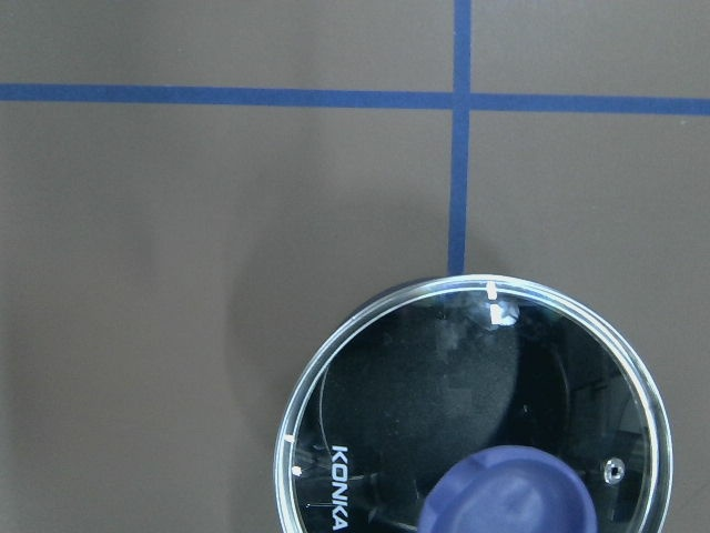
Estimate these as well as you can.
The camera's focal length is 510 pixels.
[request] Now find how far the knob @ 510,495 is from the surface at 634,495. I need it in millimeters.
[reply] 97
[request] Now find how far the surface at 57,291 is from the surface at 261,133. I need it in millimeters.
[reply] 155
[request] Now find how far the surface at 307,350 is from the surface at 578,183. I need it in millimeters.
[reply] 191
[request] Now find how far the surface at 486,244 is from the surface at 581,79. I need it in millimeters.
[reply] 113
[request] Find out if the knob @ 510,495 is farther than 300 mm from the camera
[reply] No
[request] Need depth of the surface at 57,291 from the camera. I need it in millimeters.
[reply] 308
[request] how about the surface at 578,183, is it farther than 160 mm from the camera
[reply] Yes
